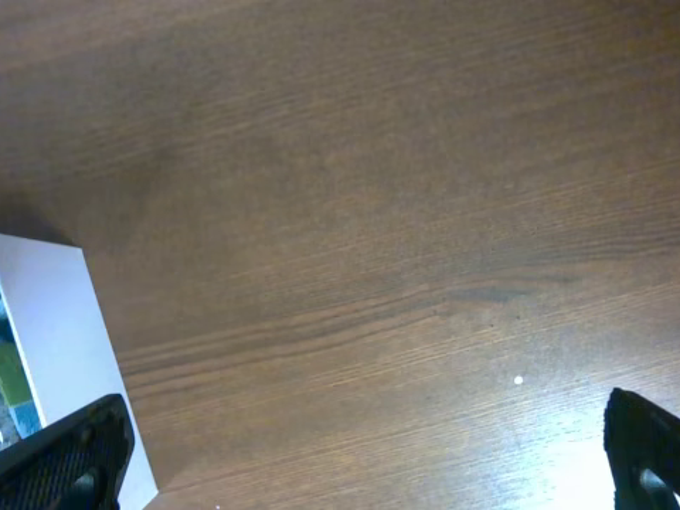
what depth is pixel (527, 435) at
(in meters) roughly 0.326 m
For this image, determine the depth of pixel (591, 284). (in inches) roughly 13.1 in
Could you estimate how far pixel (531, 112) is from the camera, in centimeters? roughly 34.7 cm
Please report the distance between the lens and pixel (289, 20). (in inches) roughly 14.2 in
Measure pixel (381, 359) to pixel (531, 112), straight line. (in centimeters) roughly 21.9 cm
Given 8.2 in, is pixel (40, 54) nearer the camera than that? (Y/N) N
